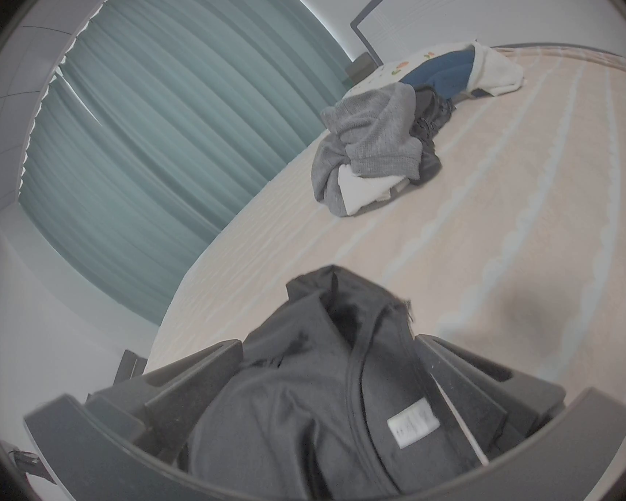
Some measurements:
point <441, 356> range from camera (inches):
2.4
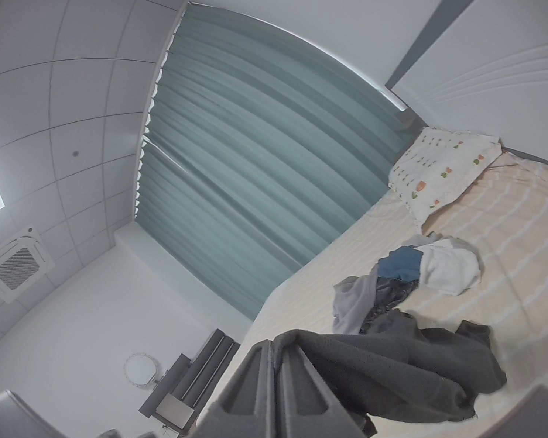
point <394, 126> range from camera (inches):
49.5
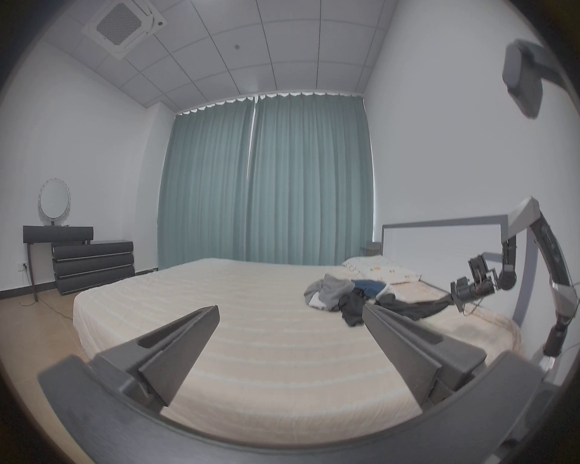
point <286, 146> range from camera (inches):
78.2
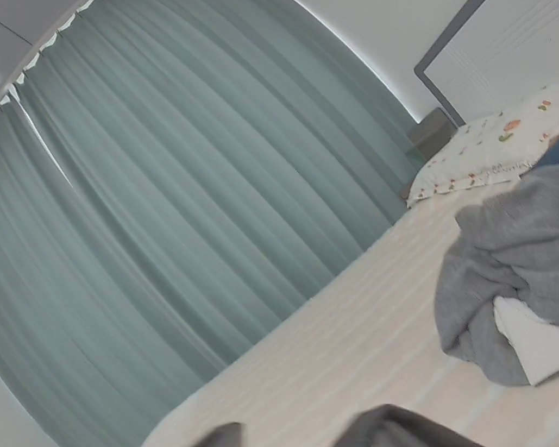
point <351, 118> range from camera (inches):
58.9
